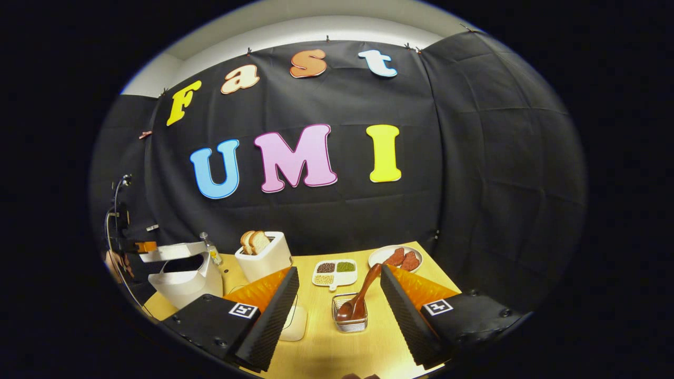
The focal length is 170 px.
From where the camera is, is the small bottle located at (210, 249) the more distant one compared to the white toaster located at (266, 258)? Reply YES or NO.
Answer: YES
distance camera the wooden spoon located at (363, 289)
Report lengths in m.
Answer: approximately 0.314 m
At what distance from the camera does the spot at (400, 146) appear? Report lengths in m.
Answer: approximately 0.767 m
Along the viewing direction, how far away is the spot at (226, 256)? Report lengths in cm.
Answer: approximately 67.6 cm
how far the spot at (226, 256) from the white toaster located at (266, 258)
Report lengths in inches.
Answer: approximately 17.1 in
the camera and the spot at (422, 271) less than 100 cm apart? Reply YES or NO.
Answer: YES
